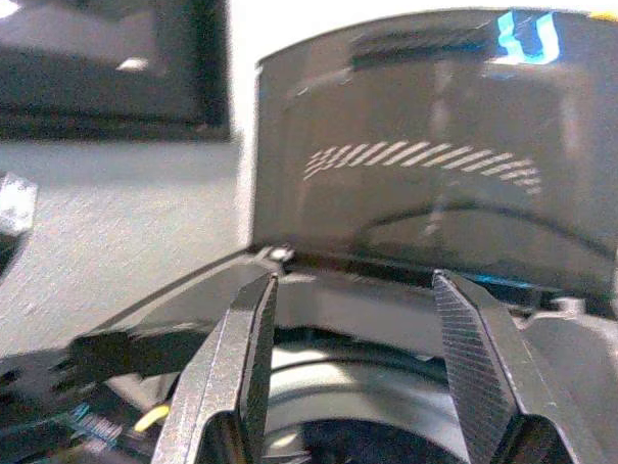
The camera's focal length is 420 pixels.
* **camera depth of the point at x=578, y=378 (centimetres):** 35.7
* **camera depth of the point at x=454, y=260 (centimetres):** 47.5
* **camera depth of the point at x=581, y=457 (centimetres):** 6.2
